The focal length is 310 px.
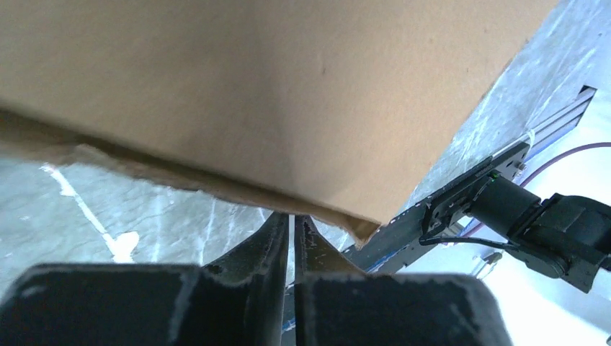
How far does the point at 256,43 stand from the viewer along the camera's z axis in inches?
3.16

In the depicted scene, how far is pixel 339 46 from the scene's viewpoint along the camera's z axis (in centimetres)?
9.4

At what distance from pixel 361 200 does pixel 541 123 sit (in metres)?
0.42

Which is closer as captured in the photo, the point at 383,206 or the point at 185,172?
the point at 185,172

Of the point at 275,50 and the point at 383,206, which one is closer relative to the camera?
the point at 275,50

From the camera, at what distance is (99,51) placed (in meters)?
0.06

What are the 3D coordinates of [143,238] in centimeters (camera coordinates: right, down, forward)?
(-8.6, 3.4, 16.5)

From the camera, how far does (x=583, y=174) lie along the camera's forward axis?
0.56 meters

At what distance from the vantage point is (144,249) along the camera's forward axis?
17.0cm

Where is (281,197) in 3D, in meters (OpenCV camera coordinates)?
(-0.009, 0.009, 0.121)

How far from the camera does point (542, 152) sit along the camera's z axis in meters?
0.50

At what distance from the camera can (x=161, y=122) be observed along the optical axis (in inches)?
3.10

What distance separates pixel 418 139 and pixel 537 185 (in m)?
0.61

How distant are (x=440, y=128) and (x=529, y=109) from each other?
0.32 m

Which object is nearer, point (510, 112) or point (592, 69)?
point (510, 112)

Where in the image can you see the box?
(274,86)

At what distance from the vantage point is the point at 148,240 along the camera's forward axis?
0.552ft

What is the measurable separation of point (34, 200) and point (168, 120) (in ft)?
0.30
